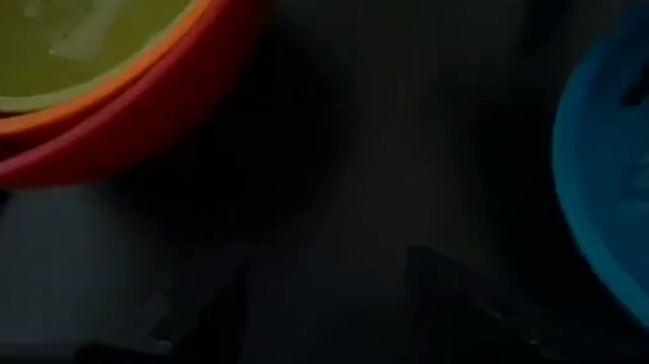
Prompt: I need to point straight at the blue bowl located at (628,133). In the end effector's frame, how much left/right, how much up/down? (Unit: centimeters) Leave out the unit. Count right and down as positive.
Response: 12.1, -2.3

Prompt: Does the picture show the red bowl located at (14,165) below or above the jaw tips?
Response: above

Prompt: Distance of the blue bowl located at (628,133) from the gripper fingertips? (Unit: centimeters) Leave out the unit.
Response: 13.9

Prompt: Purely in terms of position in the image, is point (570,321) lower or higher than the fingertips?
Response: lower

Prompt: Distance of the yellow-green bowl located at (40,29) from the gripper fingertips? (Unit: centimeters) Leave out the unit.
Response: 23.3

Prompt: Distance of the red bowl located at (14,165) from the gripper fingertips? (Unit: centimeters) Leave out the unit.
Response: 12.4

